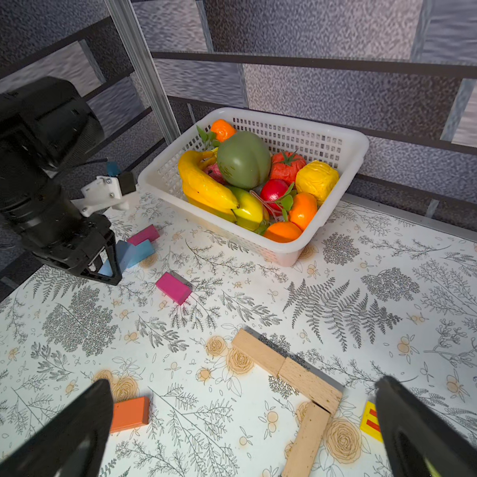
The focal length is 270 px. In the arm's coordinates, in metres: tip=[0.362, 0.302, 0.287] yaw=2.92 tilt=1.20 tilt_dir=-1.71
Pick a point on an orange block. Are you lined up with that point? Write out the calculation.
Orange block: pixel (130, 411)
Spot straight below the gripper: (289, 462)
Offset right in the image ≈ -0.201 m
Offset up in the image ≈ 0.049 m
Image right, in the arm's axes = (cos(yaw), sin(yaw)) = (cos(2.92), sin(2.92)) = (-0.976, 0.220)
Image up, in the arm's axes = (-sin(yaw), cos(yaw)) = (-0.220, -0.976)
Move = offset right · image right + offset up · image up = -0.201 · (-0.976, 0.220) + 0.049 · (-0.220, -0.976) = (0.185, -0.092) m
New position = tip + move = (0.362, 0.302) + (0.185, -0.092) = (0.547, 0.210) m
Distance to move = √(0.185² + (-0.092)²) = 0.207 m
Lined up (within 0.02 m)? 0.207 ≥ 0.02, so no
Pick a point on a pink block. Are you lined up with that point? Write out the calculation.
Pink block: pixel (170, 285)
Spot straight below the gripper: (289, 462)
Offset right in the image ≈ -0.176 m
Offset up in the image ≈ 0.224 m
Image right, in the arm's axes = (cos(yaw), sin(yaw)) = (cos(2.92), sin(2.92)) = (-0.976, 0.220)
Image up, in the arm's axes = (-sin(yaw), cos(yaw)) = (-0.220, -0.976)
Move = offset right · image right + offset up · image up = -0.176 · (-0.976, 0.220) + 0.224 · (-0.220, -0.976) = (0.122, -0.257) m
New position = tip + move = (0.362, 0.302) + (0.122, -0.257) = (0.484, 0.045) m
Distance to move = √(0.122² + (-0.257)²) = 0.284 m
Lined up (within 0.02 m)? 0.284 ≥ 0.02, so no
